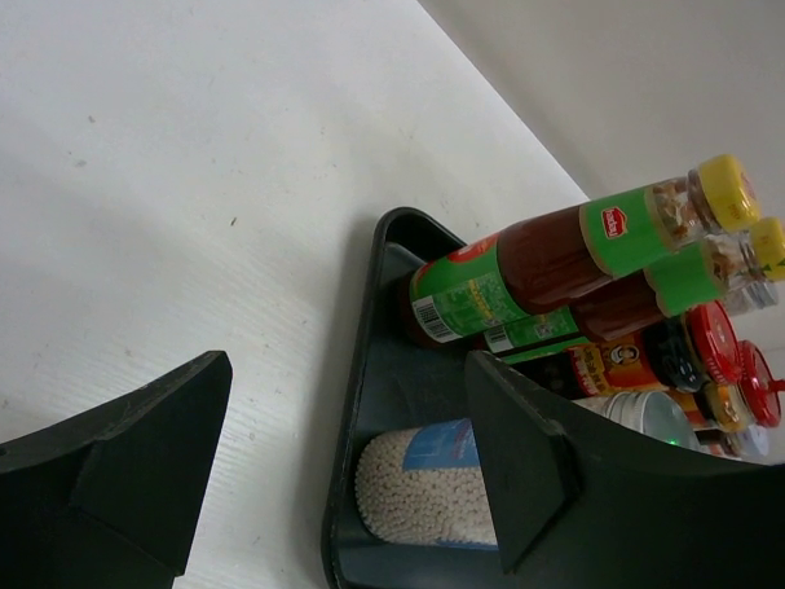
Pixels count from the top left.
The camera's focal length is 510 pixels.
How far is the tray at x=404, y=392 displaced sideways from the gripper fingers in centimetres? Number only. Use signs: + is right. +3.1
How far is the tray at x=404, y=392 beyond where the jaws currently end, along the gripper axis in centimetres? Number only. 7.5
